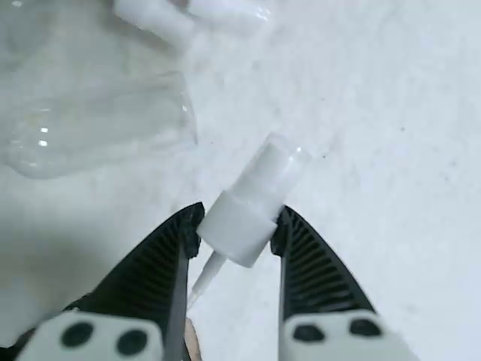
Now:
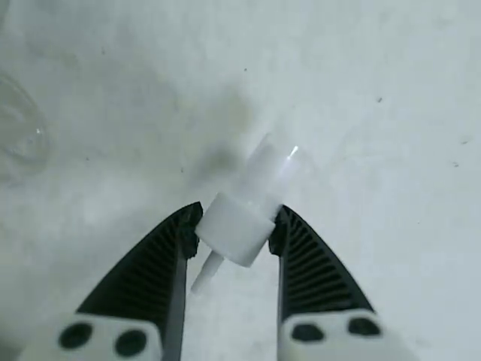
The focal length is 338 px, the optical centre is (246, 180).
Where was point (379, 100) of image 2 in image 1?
[402, 133]
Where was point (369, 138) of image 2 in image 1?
[392, 157]
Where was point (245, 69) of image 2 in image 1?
[319, 103]
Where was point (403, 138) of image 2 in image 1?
[414, 160]
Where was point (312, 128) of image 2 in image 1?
[356, 146]
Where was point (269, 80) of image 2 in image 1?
[333, 112]
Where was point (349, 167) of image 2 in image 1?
[377, 175]
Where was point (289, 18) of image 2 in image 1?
[352, 75]
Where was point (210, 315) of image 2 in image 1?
[266, 271]
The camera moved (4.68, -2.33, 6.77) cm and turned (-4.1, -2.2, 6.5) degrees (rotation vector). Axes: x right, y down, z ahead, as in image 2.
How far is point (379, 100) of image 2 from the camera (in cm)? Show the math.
In image 1: (402, 133)
Lens distortion: small
With the camera's turn undone = (402, 133) rotated by (4.1, 2.2, -6.5) degrees = (412, 88)
Disparity in x = 412 − 379 = 33 px
Pixels from centre = 412 − 246 = 166 px
Depth = (focal length × move right − pixels from centre × move ahead) ÷ disparity = (338 × 4.68 − 166 × 6.77) ÷ 33 = (1581.84 − 1123.82) ÷ 33 = 458.02 ÷ 33 = 13.9 cm
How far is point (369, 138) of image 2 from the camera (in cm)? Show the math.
In image 1: (392, 157)
Lens distortion: small
With the camera's turn undone = (392, 157) rotated by (4.1, 2.2, -6.5) degrees = (404, 114)
Disparity in x = 404 − 369 = 35 px
Pixels from centre = 404 − 246 = 158 px
Depth = (focal length × move right − pixels from centre × move ahead) ÷ disparity = (338 × 4.68 − 158 × 6.77) ÷ 35 = (1581.84 − 1069.66) ÷ 35 = 512.18 ÷ 35 = 14.6 cm
